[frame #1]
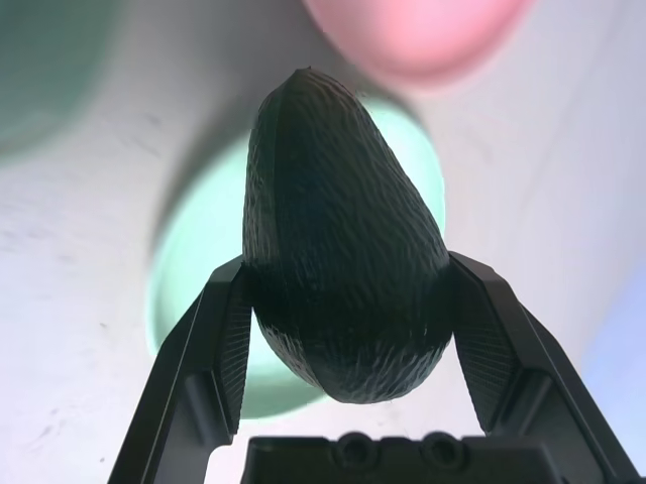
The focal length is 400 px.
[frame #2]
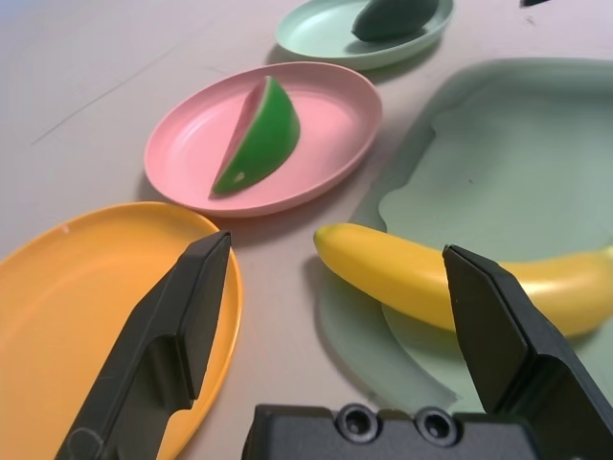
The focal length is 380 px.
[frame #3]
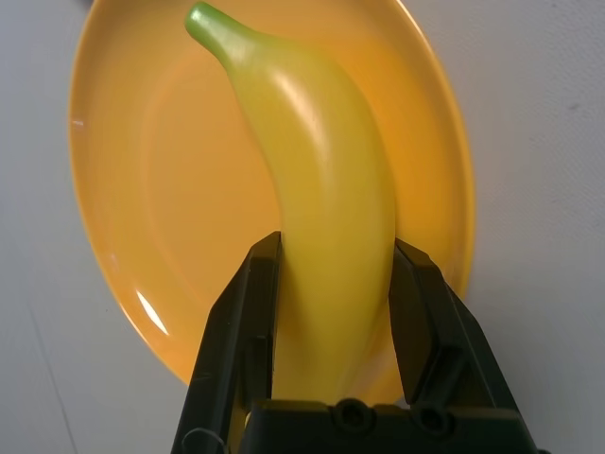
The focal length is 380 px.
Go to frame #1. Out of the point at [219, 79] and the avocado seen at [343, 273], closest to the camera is the avocado seen at [343, 273].
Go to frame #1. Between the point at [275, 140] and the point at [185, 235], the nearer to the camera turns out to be the point at [275, 140].
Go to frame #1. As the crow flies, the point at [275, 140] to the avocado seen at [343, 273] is 4 centimeters.
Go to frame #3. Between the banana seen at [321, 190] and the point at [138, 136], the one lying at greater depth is the point at [138, 136].
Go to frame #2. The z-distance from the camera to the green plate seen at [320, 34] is 44 centimeters.
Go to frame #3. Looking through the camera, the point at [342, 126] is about 10 centimeters away.
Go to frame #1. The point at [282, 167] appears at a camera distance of 9 centimeters.
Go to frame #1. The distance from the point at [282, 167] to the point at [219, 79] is 8 centimeters.
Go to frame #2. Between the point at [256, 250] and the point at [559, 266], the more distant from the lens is the point at [256, 250].
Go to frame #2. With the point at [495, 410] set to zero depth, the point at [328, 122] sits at 24 centimeters.
